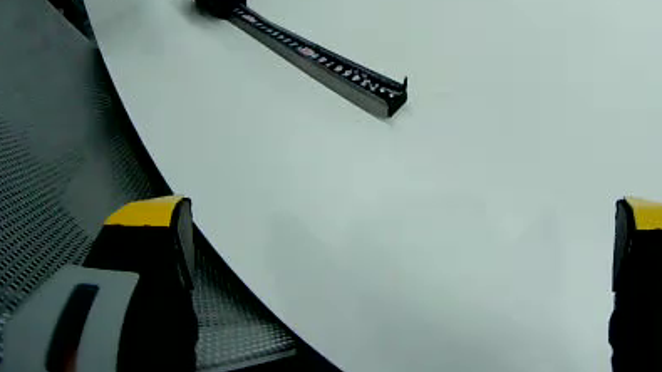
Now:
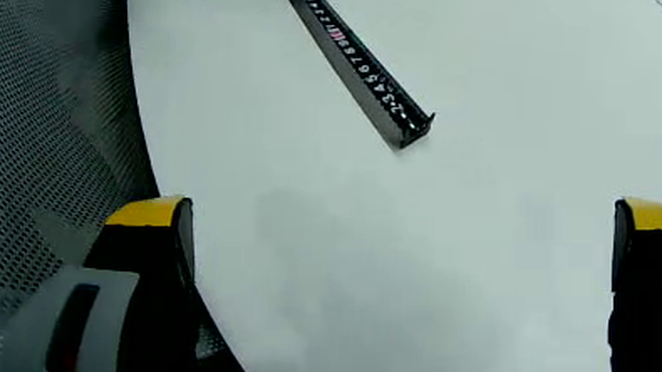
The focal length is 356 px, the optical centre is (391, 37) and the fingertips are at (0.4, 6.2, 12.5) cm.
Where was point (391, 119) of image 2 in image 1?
[374, 97]
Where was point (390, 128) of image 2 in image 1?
[375, 104]
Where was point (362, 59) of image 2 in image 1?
[335, 62]
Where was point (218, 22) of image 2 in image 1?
[203, 74]
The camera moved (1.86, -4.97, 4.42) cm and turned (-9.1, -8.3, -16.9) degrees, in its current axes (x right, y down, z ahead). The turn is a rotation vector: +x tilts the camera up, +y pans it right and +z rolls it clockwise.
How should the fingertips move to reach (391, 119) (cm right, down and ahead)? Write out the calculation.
In image 1: (374, 97)
Lens distortion: small
Without the rotation = (374, 97) rotated by (9.1, 8.3, 16.9) degrees = (417, 41)
Parallax in y = 41 − 119 = -78 px
Pixels from centre = 41 − 37 = 4 px
Depth = (focal length × move down − pixels from centre × move ahead) / parallax = (356 × (-4.97) − 4 × 4.42) / (-78) = (-1769.32 − 17.68) / (-78) = -1787 / (-78) = 22.9 cm
Right of the camera = (x − centre x) × depth / focal length = (391 − 391) × 22.9 / 356 = 0.0 cm
Down from the camera = (y − centre y) × depth / focal length = (119 − 37) × 22.9 / 356 = 5.3 cm
From the fingertips = (right, down, depth) − fingertips = (0.0, 5.3, 22.9) − (0.4, 6.2, 12.5) = (-0.4, -0.9, 10.4) cm
Would closing now pinch that exact spot? no
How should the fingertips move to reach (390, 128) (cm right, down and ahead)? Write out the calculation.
In image 1: (375, 104)
Lens distortion: small
Without the rotation = (375, 104) rotated by (9.1, 8.3, 16.9) degrees = (416, 48)
Parallax in y = 48 − 128 = -80 px
Pixels from centre = 48 − 37 = 11 px
Depth = (focal length × move down − pixels from centre × move ahead) / parallax = (356 × (-4.97) − 11 × 4.42) / (-80) = (-1769.32 − 48.62) / (-80) = -1817.94 / (-80) = 22.7 cm
Right of the camera = (x − centre x) × depth / focal length = (390 − 391) × 22.7 / 356 = -0.1 cm
Down from the camera = (y − centre y) × depth / focal length = (128 − 37) × 22.7 / 356 = 5.8 cm
From the fingertips = (right, down, depth) − fingertips = (-0.1, 5.8, 22.7) − (0.4, 6.2, 12.5) = (-0.5, -0.4, 10.2) cm
Would closing now pinch that exact spot? no
